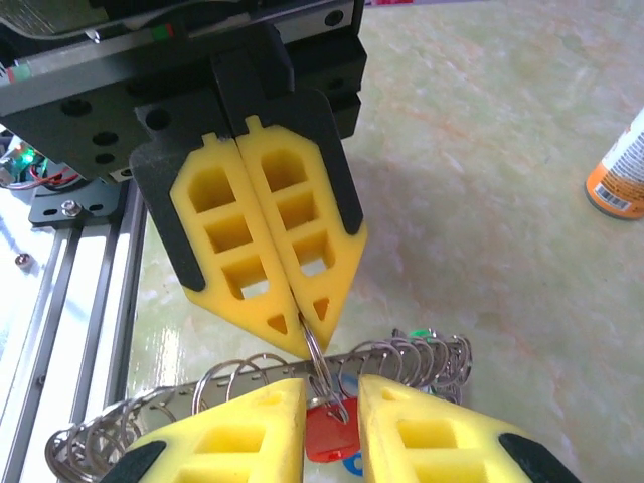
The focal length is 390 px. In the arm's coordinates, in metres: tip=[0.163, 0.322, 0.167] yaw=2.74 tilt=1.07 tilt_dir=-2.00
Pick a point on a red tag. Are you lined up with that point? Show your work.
Red tag: pixel (332, 440)
Going straight down, the gripper lands at: (328, 426)
Error right in the picture ≈ 0.001 m
Error up in the picture ≈ -0.003 m
Picture right, in the arm's axes = (cos(yaw), sin(yaw)) = (cos(2.74), sin(2.74)) = (-0.920, 0.391)
Picture up, in the arm's axes = (-sin(yaw), cos(yaw)) = (-0.391, -0.920)
Move = error right · picture right + error up · picture up = 0.001 · (-0.920, 0.391) + (-0.003) · (-0.391, -0.920) = (0.000, 0.003) m
New position = tip + move = (0.163, 0.322) + (0.000, 0.003) = (0.163, 0.325) m
Distance to move = √(0.000² + 0.003²) = 0.003 m
Lined up (within 0.02 m)? 0.003 < 0.02, so yes
